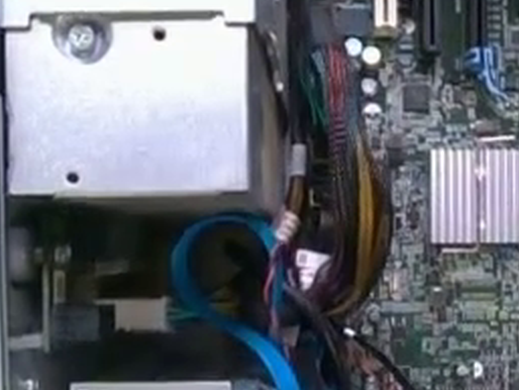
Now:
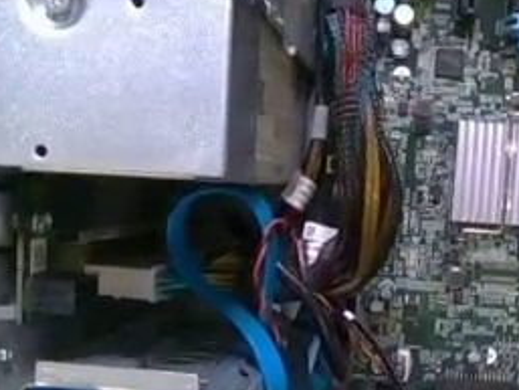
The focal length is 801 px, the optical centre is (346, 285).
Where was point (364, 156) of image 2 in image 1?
[357, 178]
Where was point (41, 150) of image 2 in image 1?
[72, 177]
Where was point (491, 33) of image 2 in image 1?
[452, 68]
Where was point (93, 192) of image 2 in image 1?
[105, 227]
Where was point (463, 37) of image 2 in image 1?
[426, 73]
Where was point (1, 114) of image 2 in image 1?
[32, 146]
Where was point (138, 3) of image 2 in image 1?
[159, 36]
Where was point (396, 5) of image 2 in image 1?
[364, 47]
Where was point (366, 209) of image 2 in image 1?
[361, 227]
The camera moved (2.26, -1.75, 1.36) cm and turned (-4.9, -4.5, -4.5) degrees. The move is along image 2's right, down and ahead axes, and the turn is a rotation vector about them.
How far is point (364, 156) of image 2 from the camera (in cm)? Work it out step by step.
In image 1: (357, 178)
Lens distortion: small
Corrected for the turn = (357, 178) rotated by (4.9, 4.5, 4.5) degrees = (432, 110)
Disparity in x = 432 - 364 = 68 px
Pixels from centre = 432 - 346 = 86 px
Depth = (focal length * move right - pixels from centre * move ahead) / disparity = (801 * 2.26 - 86 * 1.36) / 68 = (1810.26 - 116.96) / 68 = 1693.3 / 68 = 24.9 cm
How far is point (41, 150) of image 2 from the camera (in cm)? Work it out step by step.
In image 1: (72, 177)
Lens distortion: small
Corrected for the turn = (72, 177) rotated by (4.9, 4.5, 4.5) degrees = (149, 91)
Disparity in x = 149 - 41 = 108 px
Pixels from centre = 149 - 346 = -197 px
Depth = (focal length * move right - pixels from centre * move ahead) / disparity = (801 * 2.26 - (-197) * 1.36) / 108 = (1810.26 - (-267.92)) / 108 = 2078.18 / 108 = 19.2 cm
